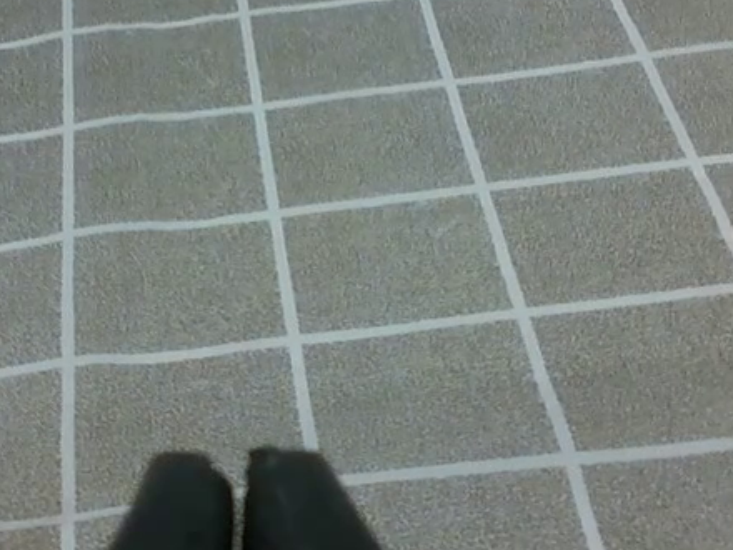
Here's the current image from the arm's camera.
**What is the depth value of the point at (182, 332)?**
Around 0.313 meters.

**Taking depth into account, what's the distance between the point at (140, 97) and the point at (22, 517)?**
Around 0.124 meters.

**Is the point at (140, 97) more in the foreground than the point at (75, 407)? Return a boolean.**
false

**Find the distance between the point at (22, 517) and the camera.**
Estimated at 0.282 meters.

**how far away is the point at (182, 332) from the point at (75, 407)**
0.028 meters or so.

**Which is closest to the camera between the point at (107, 142) and the point at (420, 535)?**
Looks like the point at (420, 535).

